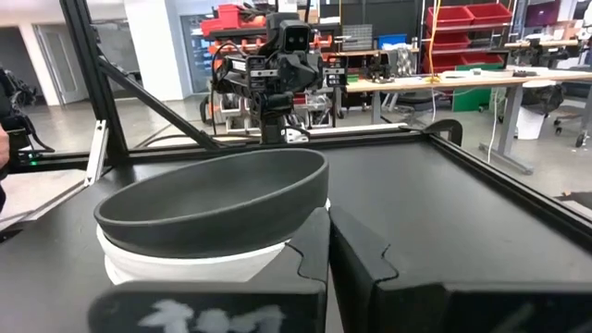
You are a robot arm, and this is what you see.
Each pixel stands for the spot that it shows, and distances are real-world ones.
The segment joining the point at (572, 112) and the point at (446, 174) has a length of 12.8 feet.
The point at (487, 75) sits 7.3 feet from the camera.
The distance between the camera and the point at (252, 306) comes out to 0.1 feet.
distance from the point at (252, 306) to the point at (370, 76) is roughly 8.6 feet
